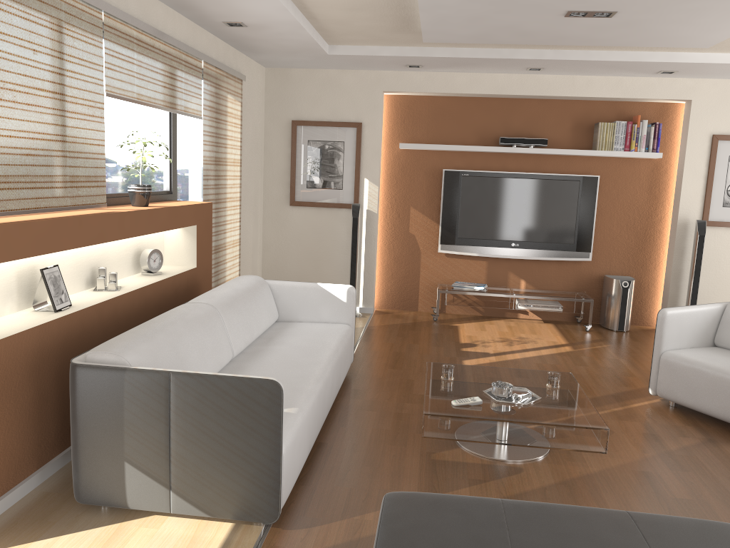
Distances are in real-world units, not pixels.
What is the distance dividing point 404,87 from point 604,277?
285 centimetres

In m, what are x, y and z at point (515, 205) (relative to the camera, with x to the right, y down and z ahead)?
(1.57, -0.71, 6.60)

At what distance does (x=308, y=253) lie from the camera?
677 centimetres

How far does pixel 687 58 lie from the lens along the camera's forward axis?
532 cm

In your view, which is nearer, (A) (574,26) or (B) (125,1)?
(B) (125,1)

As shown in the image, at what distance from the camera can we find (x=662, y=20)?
158 inches

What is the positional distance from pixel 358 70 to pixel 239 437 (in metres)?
4.78

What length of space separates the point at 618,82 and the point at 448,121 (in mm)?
1689

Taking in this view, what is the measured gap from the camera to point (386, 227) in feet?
22.6

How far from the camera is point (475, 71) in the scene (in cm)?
623

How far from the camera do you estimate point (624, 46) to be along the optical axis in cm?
520

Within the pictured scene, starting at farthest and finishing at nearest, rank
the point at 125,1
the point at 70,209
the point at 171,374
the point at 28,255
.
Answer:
the point at 125,1
the point at 70,209
the point at 28,255
the point at 171,374

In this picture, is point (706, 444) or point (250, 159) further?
point (250, 159)

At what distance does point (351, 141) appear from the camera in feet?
21.4

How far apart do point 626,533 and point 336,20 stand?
397cm

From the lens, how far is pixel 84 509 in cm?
271

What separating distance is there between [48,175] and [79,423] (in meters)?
1.19

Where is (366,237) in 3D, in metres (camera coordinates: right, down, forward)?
(0.02, -0.38, 6.67)

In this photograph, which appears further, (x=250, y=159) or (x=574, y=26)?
(x=250, y=159)

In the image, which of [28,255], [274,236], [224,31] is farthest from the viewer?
[274,236]

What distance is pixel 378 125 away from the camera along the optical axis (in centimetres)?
648

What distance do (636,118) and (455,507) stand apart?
5.33 m

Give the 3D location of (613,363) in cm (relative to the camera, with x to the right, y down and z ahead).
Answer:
(207, 74, 526)
